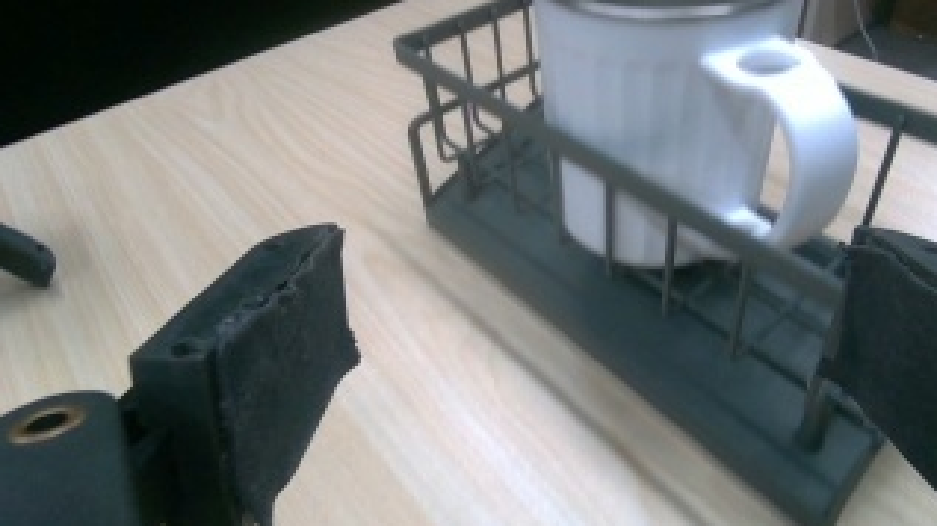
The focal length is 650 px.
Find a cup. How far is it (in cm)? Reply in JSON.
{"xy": [678, 72], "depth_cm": 18.1}
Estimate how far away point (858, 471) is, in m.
0.18
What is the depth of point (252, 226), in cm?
35.3
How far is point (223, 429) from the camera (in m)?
0.06
